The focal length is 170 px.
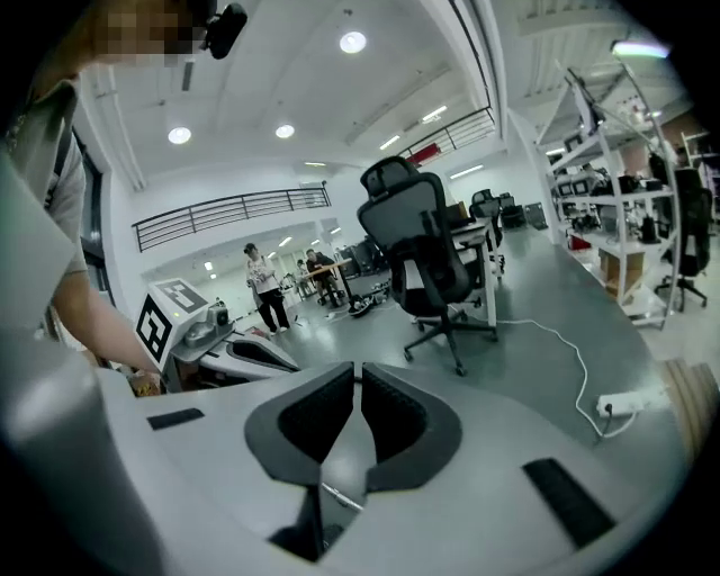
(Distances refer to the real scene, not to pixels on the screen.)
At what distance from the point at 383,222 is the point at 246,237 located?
5.008 m

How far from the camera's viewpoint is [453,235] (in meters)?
1.058

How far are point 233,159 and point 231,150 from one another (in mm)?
355

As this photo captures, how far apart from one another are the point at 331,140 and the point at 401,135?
3461 millimetres

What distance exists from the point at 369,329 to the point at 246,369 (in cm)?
179.7

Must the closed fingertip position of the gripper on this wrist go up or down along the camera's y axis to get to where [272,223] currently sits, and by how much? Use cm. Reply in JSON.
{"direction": "up", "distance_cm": 185.8}

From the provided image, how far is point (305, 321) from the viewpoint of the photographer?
3.040 m

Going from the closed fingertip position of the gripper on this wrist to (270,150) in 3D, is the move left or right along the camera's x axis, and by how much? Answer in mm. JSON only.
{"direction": "left", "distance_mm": 2990}

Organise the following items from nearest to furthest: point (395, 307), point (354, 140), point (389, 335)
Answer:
1. point (389, 335)
2. point (395, 307)
3. point (354, 140)

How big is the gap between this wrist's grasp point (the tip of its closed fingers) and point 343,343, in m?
1.741

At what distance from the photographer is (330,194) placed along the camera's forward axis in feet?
19.757

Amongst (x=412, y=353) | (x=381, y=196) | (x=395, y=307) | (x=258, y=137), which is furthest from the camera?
(x=258, y=137)

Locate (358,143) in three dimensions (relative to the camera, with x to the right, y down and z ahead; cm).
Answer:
(14.7, -675.1, 691.8)

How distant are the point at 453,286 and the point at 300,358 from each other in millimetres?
1655

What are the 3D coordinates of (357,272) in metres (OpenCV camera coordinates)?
(0.061, -0.306, 5.757)

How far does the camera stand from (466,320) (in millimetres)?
1287

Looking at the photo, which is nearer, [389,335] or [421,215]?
[421,215]

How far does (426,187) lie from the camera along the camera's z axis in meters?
0.630

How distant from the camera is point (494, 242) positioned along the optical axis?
1.661m

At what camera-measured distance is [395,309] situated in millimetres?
2091

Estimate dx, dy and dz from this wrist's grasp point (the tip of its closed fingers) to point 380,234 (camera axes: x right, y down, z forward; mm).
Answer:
(152, -322, 831)

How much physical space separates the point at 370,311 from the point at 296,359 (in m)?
1.170

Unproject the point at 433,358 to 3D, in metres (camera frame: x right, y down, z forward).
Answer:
(0.538, 0.527, 1.046)

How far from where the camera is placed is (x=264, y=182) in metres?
4.811

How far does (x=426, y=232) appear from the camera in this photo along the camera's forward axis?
755 millimetres

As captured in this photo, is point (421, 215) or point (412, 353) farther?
point (412, 353)

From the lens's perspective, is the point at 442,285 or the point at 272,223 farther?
the point at 272,223
